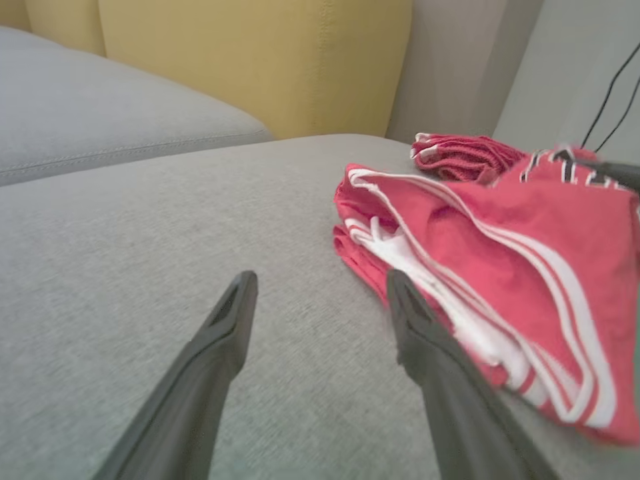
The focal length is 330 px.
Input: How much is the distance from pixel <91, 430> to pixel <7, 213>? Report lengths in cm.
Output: Just about 17.1 cm.
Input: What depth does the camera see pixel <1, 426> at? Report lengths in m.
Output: Roughly 0.096 m.
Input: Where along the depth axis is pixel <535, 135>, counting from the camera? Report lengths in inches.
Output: Close to 28.9 in.
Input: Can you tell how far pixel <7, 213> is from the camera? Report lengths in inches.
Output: 7.6 in from the camera.
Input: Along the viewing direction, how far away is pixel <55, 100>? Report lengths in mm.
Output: Estimated at 481 mm.
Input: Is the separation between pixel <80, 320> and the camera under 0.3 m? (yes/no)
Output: Yes.
